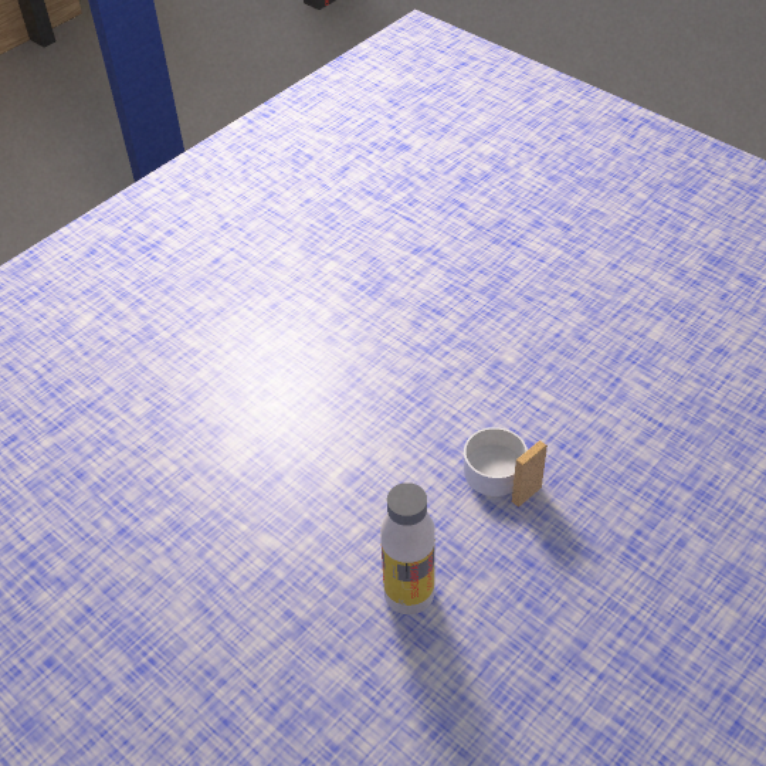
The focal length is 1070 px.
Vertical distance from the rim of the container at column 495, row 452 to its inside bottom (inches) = 0.9
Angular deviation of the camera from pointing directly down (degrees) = 41
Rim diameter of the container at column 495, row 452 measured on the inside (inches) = 2.1
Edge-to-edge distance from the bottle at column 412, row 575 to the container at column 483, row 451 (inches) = 3.8
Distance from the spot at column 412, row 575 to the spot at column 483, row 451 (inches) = 7.2
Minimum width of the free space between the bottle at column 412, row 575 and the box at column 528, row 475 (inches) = 4.2
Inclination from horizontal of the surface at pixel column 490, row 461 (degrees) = 0
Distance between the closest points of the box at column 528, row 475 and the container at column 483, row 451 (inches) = 0.2
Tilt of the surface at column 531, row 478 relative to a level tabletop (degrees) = 90
